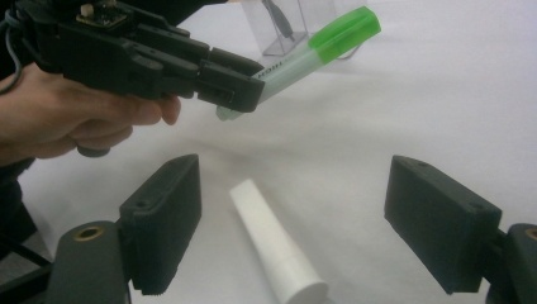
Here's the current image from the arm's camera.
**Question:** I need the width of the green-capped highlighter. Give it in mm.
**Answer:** Something like 17 mm.

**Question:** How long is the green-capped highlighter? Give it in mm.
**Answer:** I'd say 79 mm.

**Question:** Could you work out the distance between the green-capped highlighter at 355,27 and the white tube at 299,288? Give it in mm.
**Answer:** The distance is about 150 mm.

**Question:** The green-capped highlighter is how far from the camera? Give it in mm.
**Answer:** Close to 167 mm.

